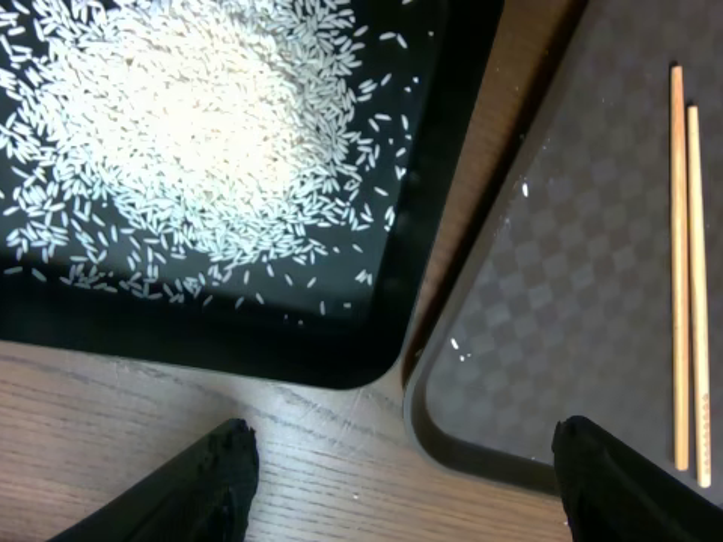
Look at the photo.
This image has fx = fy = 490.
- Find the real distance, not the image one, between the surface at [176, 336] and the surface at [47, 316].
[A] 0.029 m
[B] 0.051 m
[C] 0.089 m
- B
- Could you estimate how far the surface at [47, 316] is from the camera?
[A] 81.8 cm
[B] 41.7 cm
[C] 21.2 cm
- C
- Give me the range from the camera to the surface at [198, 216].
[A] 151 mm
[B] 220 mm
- B
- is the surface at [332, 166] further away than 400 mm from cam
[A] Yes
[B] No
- B
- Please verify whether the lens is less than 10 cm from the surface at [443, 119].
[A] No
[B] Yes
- A
